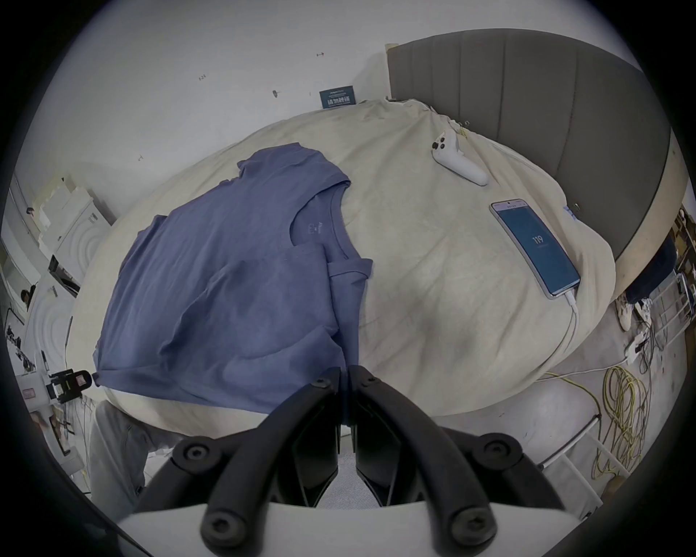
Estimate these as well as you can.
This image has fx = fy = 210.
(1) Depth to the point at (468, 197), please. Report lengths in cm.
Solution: about 25.0 centimetres
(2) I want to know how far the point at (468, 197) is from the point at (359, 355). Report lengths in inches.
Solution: about 10.2 inches
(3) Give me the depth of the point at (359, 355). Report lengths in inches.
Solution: about 6.7 inches
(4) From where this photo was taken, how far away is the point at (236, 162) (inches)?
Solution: about 20.4 inches
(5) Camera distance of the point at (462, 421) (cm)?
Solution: about 13.0 centimetres
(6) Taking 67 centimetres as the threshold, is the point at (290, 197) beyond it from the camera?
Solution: no
